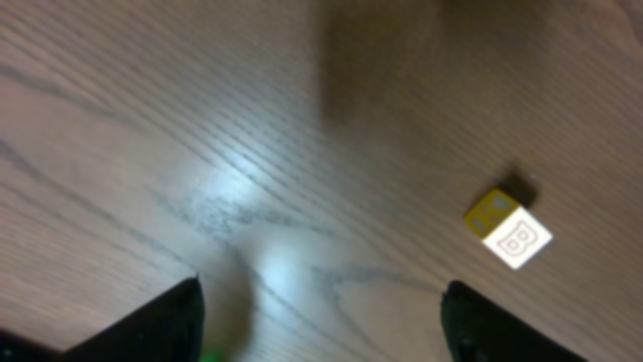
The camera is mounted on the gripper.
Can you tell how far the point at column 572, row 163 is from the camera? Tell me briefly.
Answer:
20.3 cm or so.
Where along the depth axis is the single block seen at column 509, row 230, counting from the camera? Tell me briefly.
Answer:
It's 18.5 cm away.
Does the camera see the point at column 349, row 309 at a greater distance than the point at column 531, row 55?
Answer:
Yep
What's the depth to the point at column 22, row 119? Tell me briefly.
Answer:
It's roughly 19.5 cm from the lens.
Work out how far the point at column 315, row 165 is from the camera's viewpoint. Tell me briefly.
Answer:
The point at column 315, row 165 sits about 20.3 cm away.
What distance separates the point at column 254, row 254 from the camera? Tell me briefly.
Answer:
Depth: 22.4 cm.
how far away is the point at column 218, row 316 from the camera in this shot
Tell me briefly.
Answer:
Looks like 24.1 cm.
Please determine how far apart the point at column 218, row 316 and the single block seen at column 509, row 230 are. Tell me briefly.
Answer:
Approximately 20.5 cm.
